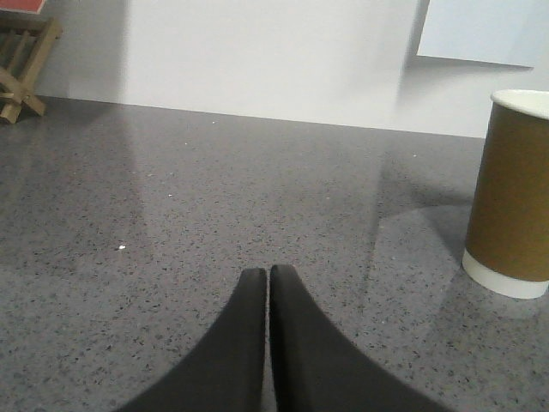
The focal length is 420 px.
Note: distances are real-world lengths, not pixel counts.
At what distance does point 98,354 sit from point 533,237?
27.0 cm

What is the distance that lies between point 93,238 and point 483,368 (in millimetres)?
265

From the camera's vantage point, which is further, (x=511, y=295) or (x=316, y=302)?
(x=511, y=295)

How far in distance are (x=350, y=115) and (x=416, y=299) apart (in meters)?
0.426

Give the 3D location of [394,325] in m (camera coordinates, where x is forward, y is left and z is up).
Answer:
(0.252, -0.078, -0.082)

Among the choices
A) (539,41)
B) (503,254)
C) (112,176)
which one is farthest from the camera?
(539,41)

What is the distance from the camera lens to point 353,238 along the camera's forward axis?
0.342 metres

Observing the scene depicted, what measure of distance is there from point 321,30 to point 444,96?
0.211m

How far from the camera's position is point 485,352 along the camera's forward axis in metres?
0.238

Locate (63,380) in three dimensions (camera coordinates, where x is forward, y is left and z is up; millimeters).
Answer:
(201, 94, -92)

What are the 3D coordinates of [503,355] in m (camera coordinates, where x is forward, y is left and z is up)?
(0.237, -0.135, -0.094)

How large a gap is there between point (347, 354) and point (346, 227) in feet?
0.952

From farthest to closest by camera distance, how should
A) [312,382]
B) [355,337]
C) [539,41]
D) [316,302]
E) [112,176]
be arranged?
1. [539,41]
2. [112,176]
3. [316,302]
4. [355,337]
5. [312,382]

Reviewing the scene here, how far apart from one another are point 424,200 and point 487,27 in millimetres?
303

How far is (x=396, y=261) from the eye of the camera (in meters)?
0.316

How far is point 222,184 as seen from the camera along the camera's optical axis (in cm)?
41.6

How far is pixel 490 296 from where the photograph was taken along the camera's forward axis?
11.21 inches

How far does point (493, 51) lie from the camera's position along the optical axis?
0.585 meters

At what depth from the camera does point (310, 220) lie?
0.365 metres

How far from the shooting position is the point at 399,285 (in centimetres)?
28.9

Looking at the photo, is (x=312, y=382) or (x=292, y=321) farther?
(x=292, y=321)

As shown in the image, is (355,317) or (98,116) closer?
(355,317)

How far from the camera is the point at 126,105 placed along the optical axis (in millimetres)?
665
